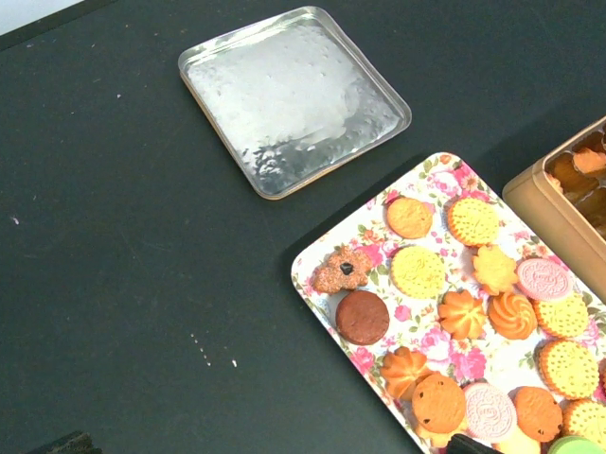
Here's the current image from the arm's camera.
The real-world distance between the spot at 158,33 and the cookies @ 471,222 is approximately 0.37 m.
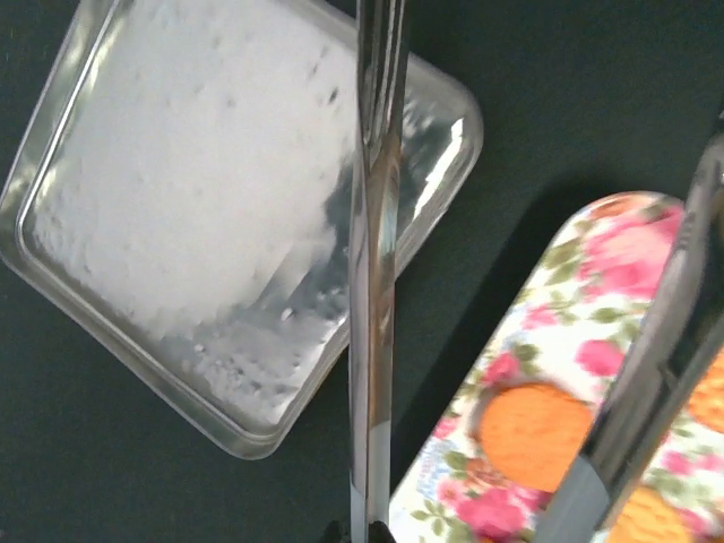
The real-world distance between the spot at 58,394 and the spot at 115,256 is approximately 0.10 m.
